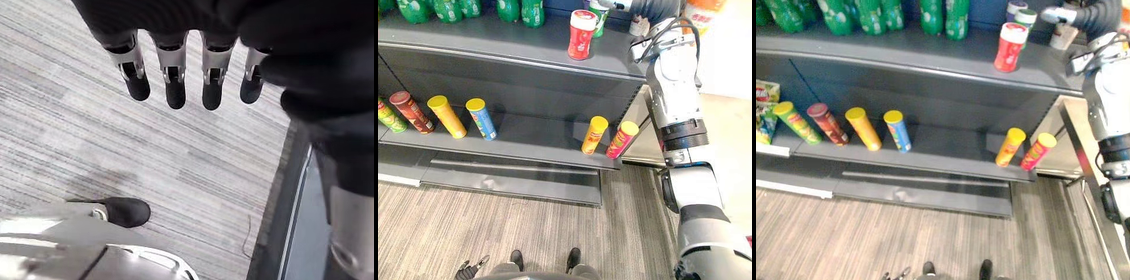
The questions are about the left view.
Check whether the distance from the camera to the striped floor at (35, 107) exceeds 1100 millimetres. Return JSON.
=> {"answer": false}
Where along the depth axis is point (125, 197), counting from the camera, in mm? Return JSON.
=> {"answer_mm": 556}
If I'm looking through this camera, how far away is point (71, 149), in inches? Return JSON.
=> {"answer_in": 21.9}
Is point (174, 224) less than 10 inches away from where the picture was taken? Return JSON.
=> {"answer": false}
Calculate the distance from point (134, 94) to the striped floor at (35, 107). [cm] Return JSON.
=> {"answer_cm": 48.4}
